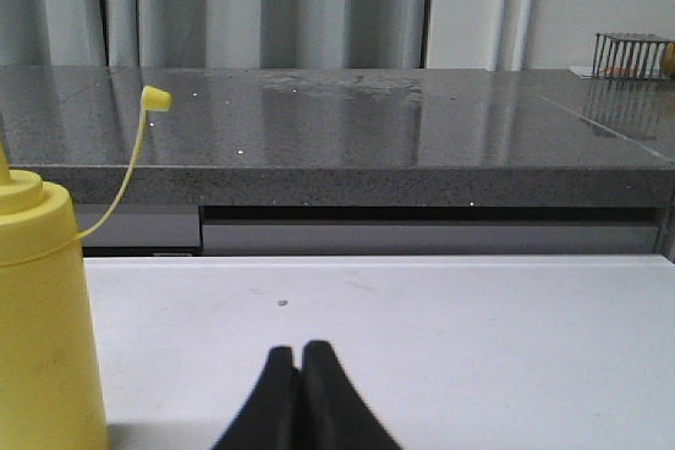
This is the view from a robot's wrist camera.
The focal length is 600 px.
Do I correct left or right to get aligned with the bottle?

left

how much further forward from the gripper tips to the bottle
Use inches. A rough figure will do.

6

